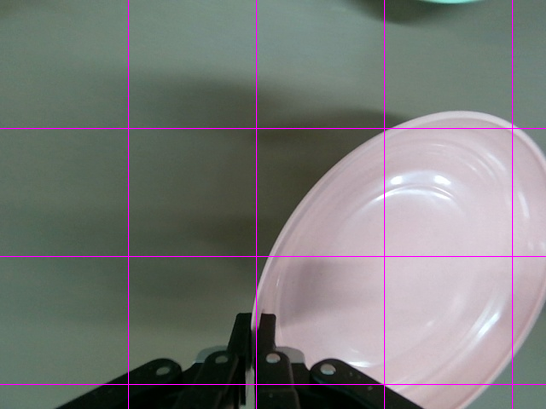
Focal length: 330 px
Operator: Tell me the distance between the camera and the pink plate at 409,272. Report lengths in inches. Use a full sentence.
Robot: The camera is separated from the pink plate at 409,272 by 8.3 inches.
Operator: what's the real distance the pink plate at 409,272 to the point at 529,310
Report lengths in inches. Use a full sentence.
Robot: The real-world distance between the pink plate at 409,272 and the point at 529,310 is approximately 3.8 inches.
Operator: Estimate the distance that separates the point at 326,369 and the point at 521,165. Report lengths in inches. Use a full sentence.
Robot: Measured in 3D, the distance from the point at 326,369 to the point at 521,165 is 6.8 inches.
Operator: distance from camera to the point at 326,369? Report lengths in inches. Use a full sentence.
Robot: In camera coordinates, the point at 326,369 has a depth of 4.3 inches.
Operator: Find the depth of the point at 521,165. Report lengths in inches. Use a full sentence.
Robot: In camera coordinates, the point at 521,165 has a depth of 7.6 inches.
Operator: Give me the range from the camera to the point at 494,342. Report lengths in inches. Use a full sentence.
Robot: In camera coordinates, the point at 494,342 has a depth of 9.0 inches.
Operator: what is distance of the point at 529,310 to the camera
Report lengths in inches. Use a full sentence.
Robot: The camera sees the point at 529,310 at a depth of 8.9 inches.
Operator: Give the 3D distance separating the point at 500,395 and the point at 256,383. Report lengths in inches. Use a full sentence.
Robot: The actual distance between the point at 500,395 and the point at 256,383 is close to 18.9 inches.
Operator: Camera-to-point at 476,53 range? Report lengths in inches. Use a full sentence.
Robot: The estimated depth of the point at 476,53 from the camera is 9.8 inches.
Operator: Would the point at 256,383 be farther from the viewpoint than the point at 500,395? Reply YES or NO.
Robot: NO.
